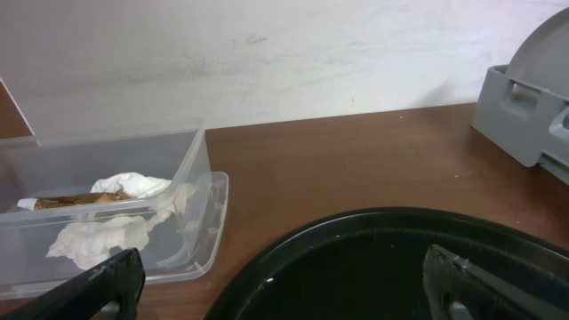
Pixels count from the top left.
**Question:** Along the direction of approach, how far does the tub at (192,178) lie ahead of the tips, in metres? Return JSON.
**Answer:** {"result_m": 0.203}

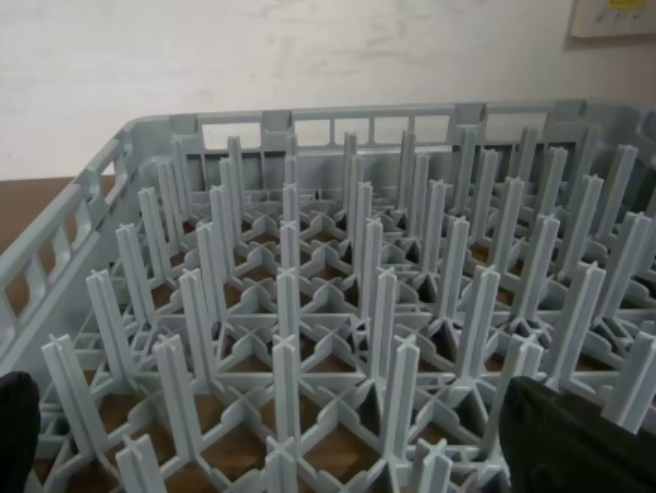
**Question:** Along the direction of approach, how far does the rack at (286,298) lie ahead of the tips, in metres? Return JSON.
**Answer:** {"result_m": 0.156}

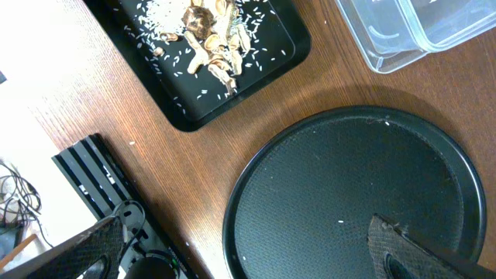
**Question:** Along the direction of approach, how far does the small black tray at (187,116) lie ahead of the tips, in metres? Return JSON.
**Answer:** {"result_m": 0.239}

